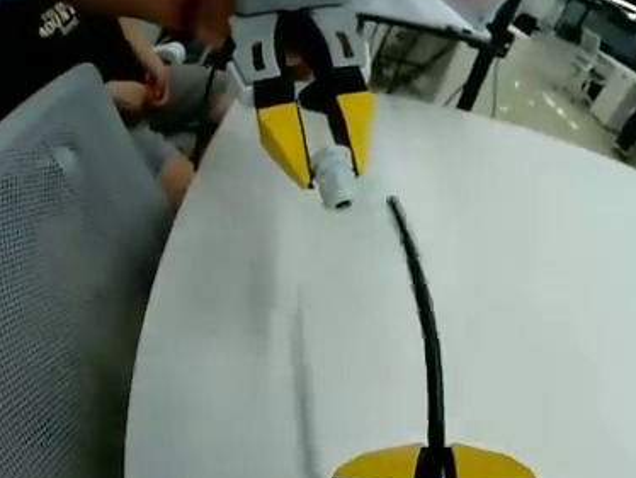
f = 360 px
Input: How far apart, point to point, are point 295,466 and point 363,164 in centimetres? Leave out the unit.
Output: 19
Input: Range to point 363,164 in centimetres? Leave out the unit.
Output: 19
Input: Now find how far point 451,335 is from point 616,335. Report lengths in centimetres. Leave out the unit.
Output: 21
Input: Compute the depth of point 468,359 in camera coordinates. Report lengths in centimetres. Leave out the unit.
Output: 26
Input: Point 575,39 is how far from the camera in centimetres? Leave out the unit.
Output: 397
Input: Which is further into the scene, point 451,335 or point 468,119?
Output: point 468,119
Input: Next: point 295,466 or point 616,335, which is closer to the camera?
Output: point 295,466
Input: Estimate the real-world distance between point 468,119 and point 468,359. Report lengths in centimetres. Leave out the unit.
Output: 44
